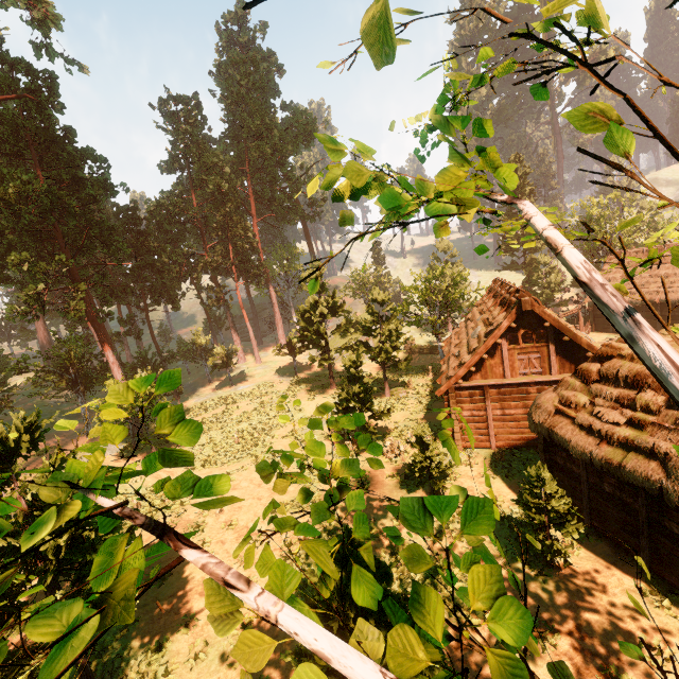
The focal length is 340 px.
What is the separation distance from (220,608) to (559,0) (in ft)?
12.5

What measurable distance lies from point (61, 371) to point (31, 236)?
1106 centimetres

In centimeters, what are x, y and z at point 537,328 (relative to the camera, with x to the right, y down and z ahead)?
(963, -54, 1652)

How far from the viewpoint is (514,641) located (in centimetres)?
186

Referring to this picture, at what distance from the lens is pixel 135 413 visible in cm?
2288

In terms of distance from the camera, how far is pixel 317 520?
2.58 metres

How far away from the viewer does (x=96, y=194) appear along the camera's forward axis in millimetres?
26609

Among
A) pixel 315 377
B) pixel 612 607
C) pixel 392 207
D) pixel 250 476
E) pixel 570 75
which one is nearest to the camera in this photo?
pixel 392 207

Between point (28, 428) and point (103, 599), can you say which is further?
point (28, 428)

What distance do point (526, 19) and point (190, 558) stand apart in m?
106

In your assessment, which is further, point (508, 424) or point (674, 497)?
point (508, 424)

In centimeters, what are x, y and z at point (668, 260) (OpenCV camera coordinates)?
(3041, -730, 3134)

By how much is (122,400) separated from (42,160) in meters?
37.1

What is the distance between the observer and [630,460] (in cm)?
969

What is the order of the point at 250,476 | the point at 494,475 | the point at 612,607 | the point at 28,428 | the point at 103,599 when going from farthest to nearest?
the point at 250,476, the point at 494,475, the point at 612,607, the point at 28,428, the point at 103,599

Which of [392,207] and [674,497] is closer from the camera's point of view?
[392,207]

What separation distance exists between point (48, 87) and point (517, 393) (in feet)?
131

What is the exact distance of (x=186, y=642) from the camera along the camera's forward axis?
11.0 m

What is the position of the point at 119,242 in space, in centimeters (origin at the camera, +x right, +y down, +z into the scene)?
(-2006, -885, 3094)

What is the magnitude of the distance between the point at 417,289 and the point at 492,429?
1653 cm

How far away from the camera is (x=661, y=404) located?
9688 millimetres

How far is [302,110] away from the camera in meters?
53.7

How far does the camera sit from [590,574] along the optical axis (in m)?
10.8
